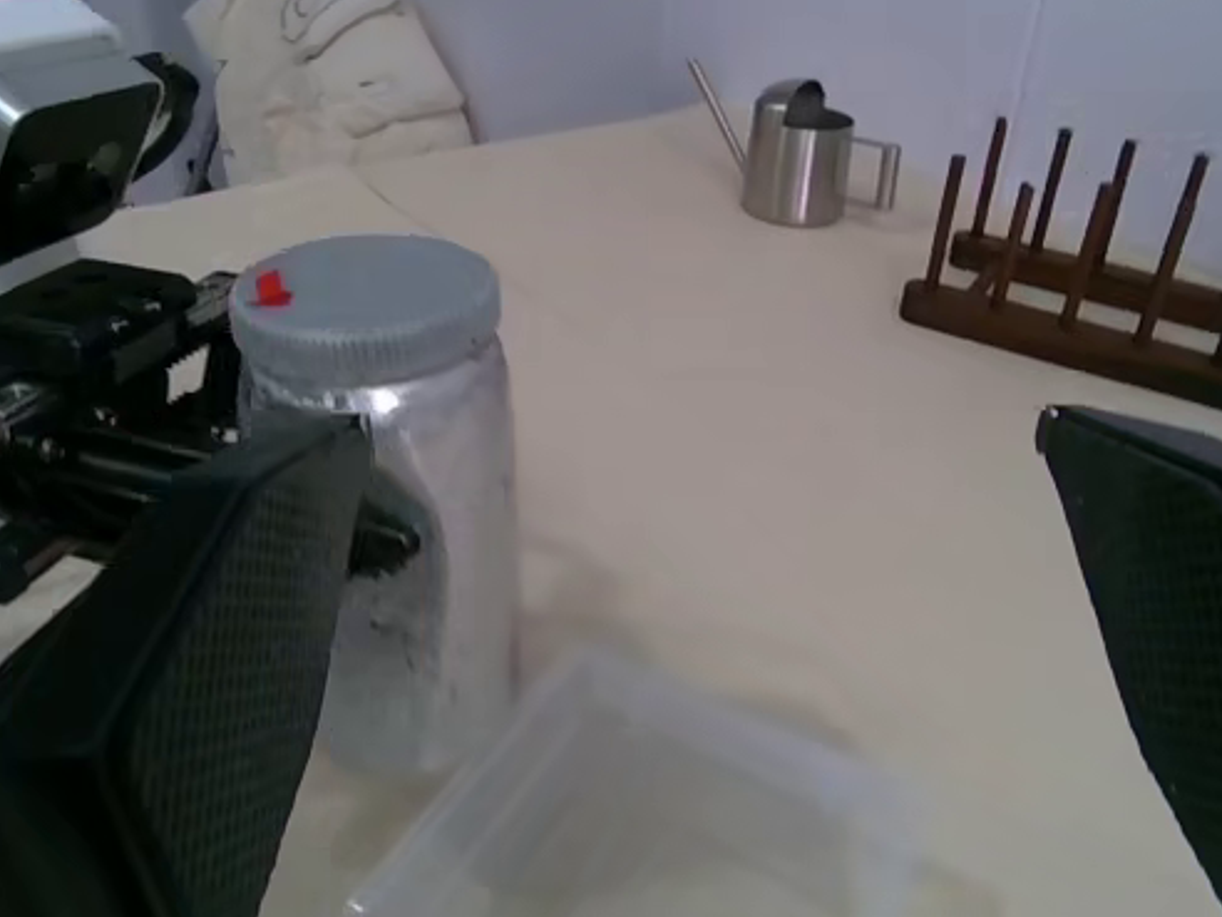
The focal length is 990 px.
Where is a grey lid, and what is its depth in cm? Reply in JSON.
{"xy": [386, 306], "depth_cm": 18.5}
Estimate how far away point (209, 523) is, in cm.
7.3
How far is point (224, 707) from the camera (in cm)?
6.9
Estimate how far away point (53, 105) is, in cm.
17.9
